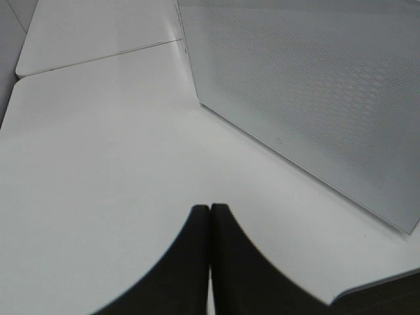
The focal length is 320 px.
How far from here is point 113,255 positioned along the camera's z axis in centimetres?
38.2

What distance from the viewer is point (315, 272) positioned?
0.336m

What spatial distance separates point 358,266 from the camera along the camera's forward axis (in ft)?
1.097

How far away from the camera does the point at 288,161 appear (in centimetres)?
43.8

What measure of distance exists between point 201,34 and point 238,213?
0.232 m

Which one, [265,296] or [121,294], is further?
[121,294]

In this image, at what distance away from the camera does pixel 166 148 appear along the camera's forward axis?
1.590 feet

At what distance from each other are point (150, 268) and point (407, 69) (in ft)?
1.021

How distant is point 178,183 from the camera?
0.439 metres

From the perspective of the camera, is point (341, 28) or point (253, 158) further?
point (253, 158)

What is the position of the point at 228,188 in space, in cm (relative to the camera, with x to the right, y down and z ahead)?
(2.5, 5.9, 42.1)

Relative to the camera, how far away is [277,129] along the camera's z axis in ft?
1.339

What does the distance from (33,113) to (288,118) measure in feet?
1.514

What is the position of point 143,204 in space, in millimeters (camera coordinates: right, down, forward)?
(-86, 80, 424)

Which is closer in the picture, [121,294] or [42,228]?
[121,294]

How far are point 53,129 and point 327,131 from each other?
0.444 m

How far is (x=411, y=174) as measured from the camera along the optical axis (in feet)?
0.932
